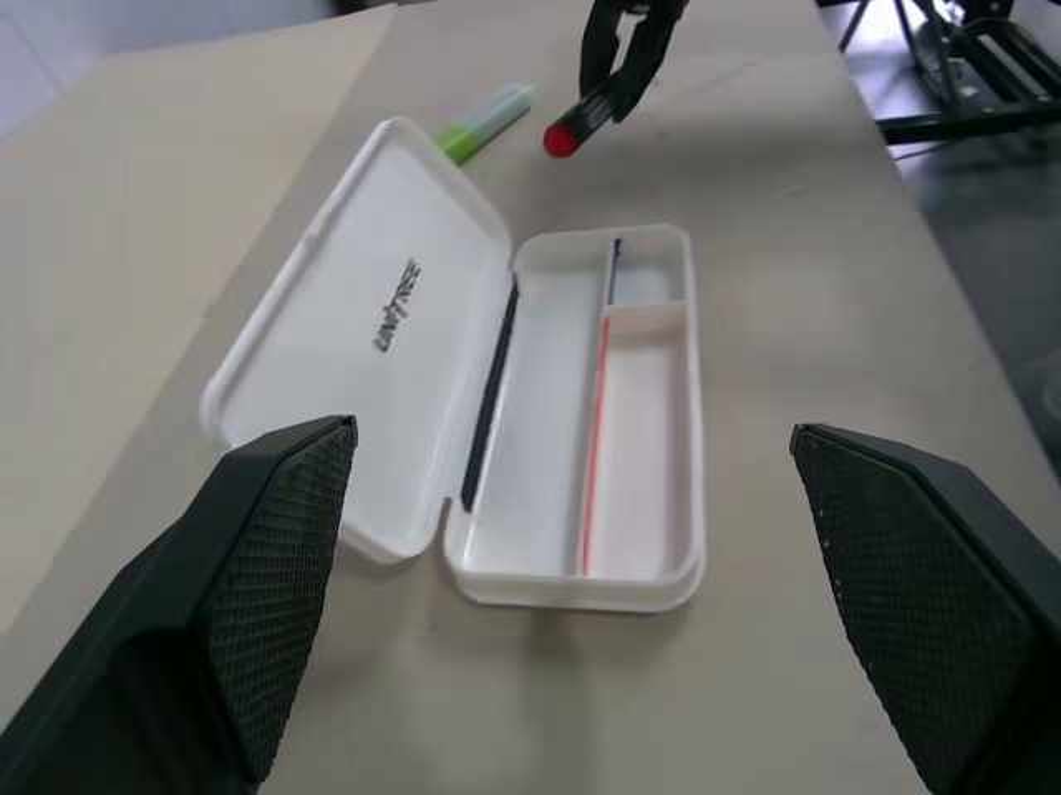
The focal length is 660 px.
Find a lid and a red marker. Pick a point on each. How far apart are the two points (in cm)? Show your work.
Lid: at (373, 327), depth: about 24.0 cm
Red marker: at (591, 111), depth: about 33.1 cm
Difference across the image: about 14.9 cm
Depth difference = 33.1 - 24.0 = 9.1 cm
Straight-line distance = sqrt(difference across the image^2 + depth difference^2) = sqrt(14.9^2 + 9.1^2) = 17.5 cm
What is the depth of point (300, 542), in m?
0.079
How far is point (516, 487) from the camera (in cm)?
24.8
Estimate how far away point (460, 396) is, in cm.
26.4
